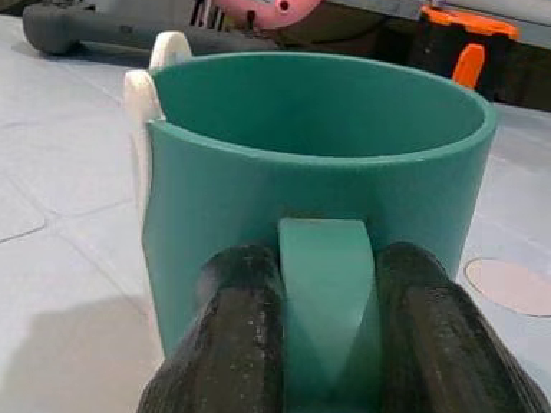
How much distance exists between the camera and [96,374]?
0.581ft

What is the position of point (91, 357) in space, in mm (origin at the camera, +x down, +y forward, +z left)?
(48, 183, 59)

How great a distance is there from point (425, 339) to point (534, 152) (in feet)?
1.564

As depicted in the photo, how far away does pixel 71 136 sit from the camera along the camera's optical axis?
13.25 inches

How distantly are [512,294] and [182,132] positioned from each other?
0.710 feet

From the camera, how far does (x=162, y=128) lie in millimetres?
108

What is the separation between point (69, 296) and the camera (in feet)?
0.685

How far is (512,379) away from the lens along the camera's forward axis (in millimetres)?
64

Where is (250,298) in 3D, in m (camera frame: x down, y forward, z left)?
(0.012, 0.073, 0.003)

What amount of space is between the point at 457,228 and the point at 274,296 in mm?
58

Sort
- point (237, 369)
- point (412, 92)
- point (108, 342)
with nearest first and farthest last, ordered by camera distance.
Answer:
point (237, 369) < point (412, 92) < point (108, 342)

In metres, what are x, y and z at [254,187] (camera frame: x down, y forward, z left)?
(-0.003, 0.097, 0.003)

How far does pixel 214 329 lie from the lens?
0.068 meters

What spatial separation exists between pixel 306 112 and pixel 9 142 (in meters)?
0.204

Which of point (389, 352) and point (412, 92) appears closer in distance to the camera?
point (389, 352)

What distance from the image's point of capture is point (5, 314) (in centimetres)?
19.3

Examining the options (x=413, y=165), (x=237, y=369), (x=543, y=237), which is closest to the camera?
(x=237, y=369)

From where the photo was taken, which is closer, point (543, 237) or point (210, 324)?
point (210, 324)

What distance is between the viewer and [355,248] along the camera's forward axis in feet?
0.295

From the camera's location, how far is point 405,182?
0.098 m

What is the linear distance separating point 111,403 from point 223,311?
115 mm

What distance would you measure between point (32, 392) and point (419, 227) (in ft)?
0.409
